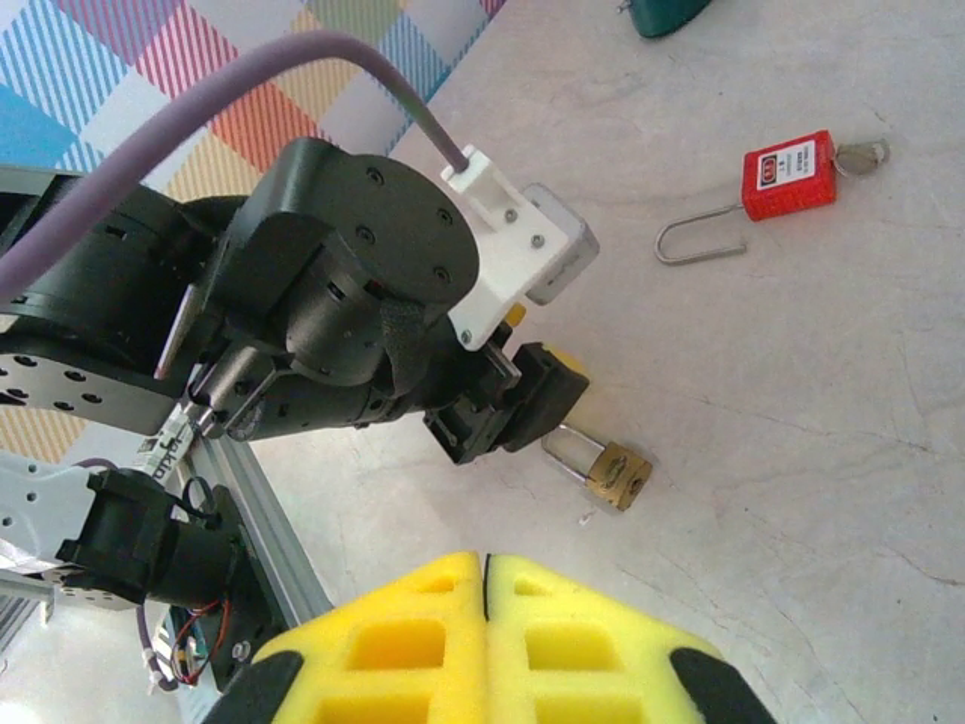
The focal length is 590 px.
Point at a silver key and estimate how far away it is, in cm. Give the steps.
Location: (863, 153)
Edges: (834, 158), (888, 158)
Span in pixels = 888 − 834 = 54 px
Real span ≈ 2.8 cm
Distance = focal length × real span / span in pixels = 590 × 2.8 / 54 = 30.6 cm
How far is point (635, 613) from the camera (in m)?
0.072
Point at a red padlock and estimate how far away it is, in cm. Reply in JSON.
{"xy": [787, 175], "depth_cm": 32.9}
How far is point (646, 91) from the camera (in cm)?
47.5
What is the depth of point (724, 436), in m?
0.303
